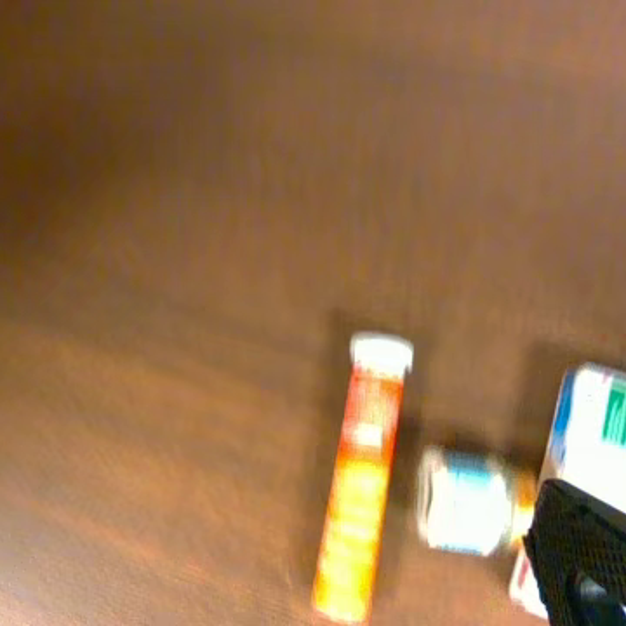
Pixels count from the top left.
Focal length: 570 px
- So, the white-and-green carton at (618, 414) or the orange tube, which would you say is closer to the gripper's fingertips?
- the orange tube
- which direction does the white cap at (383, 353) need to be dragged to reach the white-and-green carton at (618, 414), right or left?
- right
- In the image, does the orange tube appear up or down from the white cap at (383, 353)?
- down
